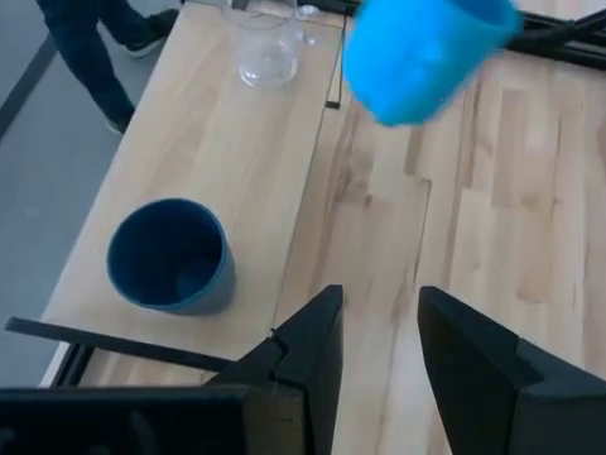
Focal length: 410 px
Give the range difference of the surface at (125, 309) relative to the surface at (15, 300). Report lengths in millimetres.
-1028 mm

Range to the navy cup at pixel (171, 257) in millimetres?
354 mm

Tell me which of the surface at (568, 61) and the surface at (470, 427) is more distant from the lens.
The surface at (568, 61)

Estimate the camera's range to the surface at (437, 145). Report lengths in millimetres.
595 mm

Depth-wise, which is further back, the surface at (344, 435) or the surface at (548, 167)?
The surface at (548, 167)

